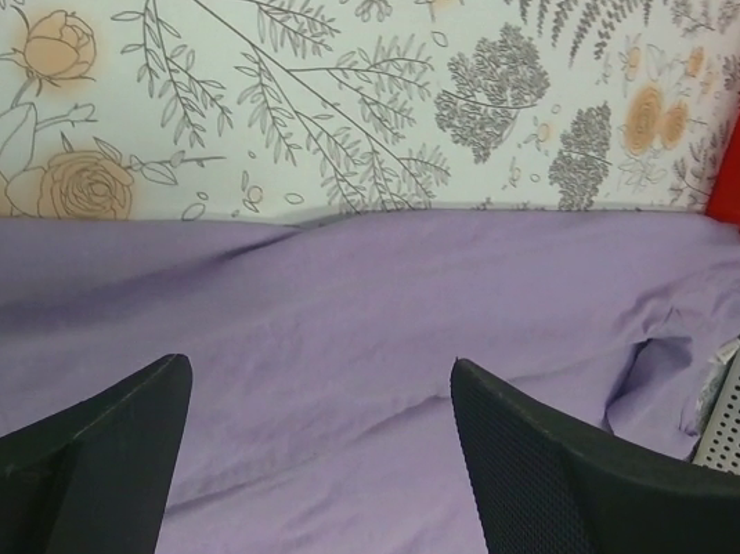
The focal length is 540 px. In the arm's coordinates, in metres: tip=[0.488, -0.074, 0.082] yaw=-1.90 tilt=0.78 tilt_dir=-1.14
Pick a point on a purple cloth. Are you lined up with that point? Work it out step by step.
Purple cloth: at (321, 511)
Where the gripper would land if lowered vertically: (215, 300)
Error right in the image ≈ 0.050 m
Error up in the image ≈ -0.125 m
Image right, in the arm's axes = (cos(yaw), sin(yaw)) = (cos(-1.90), sin(-1.90)) = (-0.323, -0.946)
Image up, in the arm's axes = (-sin(yaw), cos(yaw)) = (0.946, -0.323)
Move = error right × image right + error up × image up = 0.050 × (-0.323, -0.946) + (-0.125) × (0.946, -0.323) = (-0.134, -0.007) m
Target = tip + move = (0.488, -0.074) + (-0.134, -0.007) = (0.354, -0.081) m
Length of the move = √((-0.134)² + (-0.007)²) = 0.134 m
Lined up (within 0.02 m)? 0.134 ≥ 0.02, so no
